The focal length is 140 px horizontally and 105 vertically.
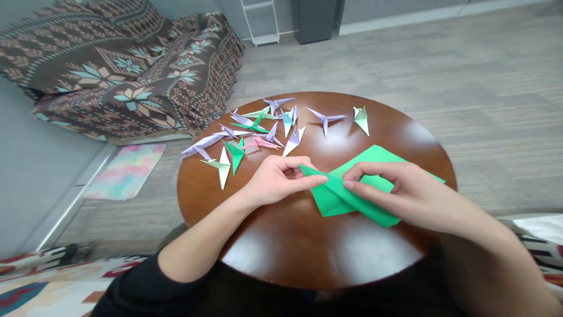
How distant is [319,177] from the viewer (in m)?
0.172

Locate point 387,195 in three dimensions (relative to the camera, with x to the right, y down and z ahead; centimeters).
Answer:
(10.2, 4.9, 14.1)

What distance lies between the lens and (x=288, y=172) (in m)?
0.215

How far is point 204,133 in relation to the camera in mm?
390

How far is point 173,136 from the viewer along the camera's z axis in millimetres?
1192

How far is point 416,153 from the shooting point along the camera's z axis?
29.7 centimetres

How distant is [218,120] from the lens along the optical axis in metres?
0.419

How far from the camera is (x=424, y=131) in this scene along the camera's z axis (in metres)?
0.322

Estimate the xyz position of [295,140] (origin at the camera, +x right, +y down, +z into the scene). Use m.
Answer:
(0.019, -0.062, 0.335)

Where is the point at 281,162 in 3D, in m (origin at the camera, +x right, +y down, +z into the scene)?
(-0.008, 0.006, 0.183)

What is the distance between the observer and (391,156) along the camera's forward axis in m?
0.289

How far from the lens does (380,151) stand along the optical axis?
30.2 centimetres
